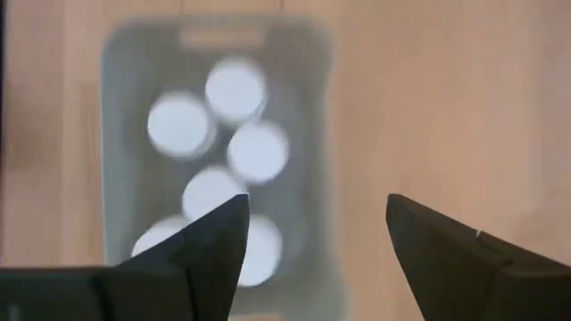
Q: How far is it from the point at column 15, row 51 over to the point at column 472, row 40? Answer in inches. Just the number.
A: 15.1
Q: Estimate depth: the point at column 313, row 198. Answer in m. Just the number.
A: 0.244
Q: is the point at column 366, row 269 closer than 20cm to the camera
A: no
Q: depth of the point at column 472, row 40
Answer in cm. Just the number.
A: 25.2
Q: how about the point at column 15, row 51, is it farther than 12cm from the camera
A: yes
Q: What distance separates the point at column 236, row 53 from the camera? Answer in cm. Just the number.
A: 23.8
